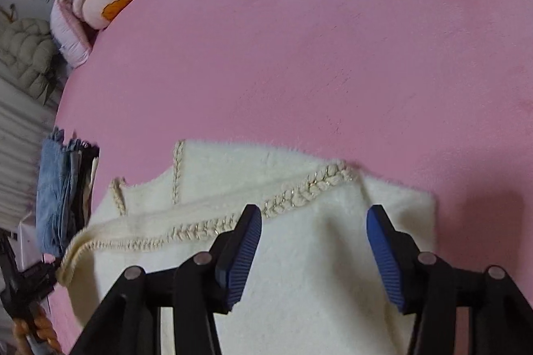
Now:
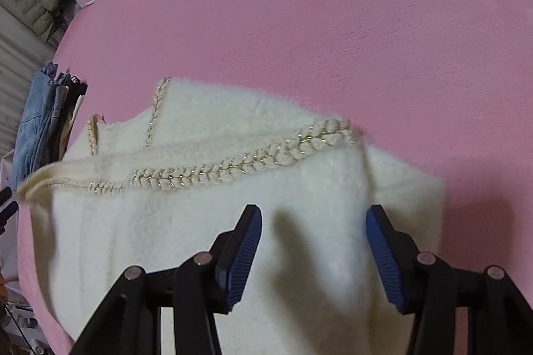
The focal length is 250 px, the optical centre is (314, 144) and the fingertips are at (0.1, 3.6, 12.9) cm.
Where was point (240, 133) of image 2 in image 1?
[258, 183]
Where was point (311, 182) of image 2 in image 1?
[323, 217]
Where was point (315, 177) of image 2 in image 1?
[326, 212]
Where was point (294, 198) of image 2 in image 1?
[312, 231]
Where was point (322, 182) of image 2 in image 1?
[331, 216]
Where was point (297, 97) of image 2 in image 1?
[300, 145]
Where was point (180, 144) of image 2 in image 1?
[207, 198]
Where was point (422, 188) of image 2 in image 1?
[415, 206]
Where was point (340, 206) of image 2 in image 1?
[349, 231]
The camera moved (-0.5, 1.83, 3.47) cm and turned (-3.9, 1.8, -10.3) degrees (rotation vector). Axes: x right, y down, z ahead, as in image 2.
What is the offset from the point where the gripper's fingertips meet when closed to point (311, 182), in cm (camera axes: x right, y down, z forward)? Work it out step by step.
In image 1: (323, 217)
Lens distortion: too large to triangulate
Depth by eye ≈ 15.4 cm
Right of the camera = (x − centre x) × depth / focal length = (311 − 314) × 15.4 / 250 = -0.2 cm
Down from the camera = (y − centre y) × depth / focal length = (182 − 144) × 15.4 / 250 = 2.3 cm
From the fingertips = (right, down, depth) − fingertips = (-0.2, 2.3, 15.4) − (0.1, 3.6, 12.9) = (-0.3, -1.3, 2.5) cm
If I closed now, would that point be between the fingertips? no
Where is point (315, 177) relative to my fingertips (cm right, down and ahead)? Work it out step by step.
In image 1: (326, 212)
Lens distortion: too large to triangulate
Depth by eye ≈ 15.4 cm
Right of the camera = (x − centre x) × depth / focal length = (315 − 314) × 15.4 / 250 = 0.1 cm
Down from the camera = (y − centre y) × depth / focal length = (177 − 144) × 15.4 / 250 = 2.0 cm
From the fingertips = (right, down, depth) − fingertips = (0.1, 2.0, 15.4) − (0.1, 3.6, 12.9) = (0.0, -1.6, 2.5) cm
If I closed now, would that point be between the fingertips? no
